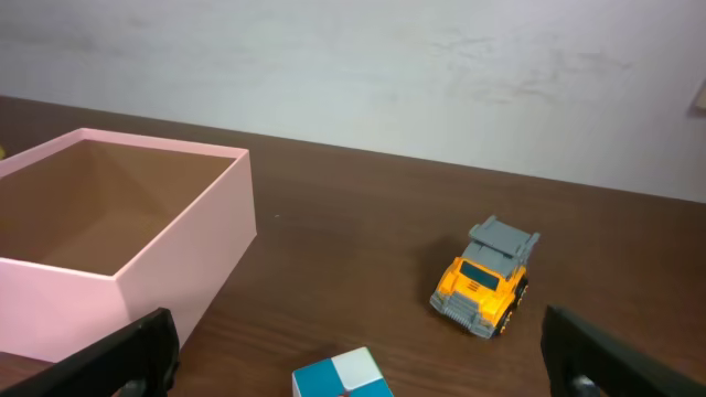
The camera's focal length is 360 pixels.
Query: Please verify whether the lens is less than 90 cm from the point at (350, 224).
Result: yes
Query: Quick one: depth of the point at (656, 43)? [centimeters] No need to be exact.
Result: around 48 cm
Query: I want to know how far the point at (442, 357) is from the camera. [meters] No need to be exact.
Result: around 0.28 m
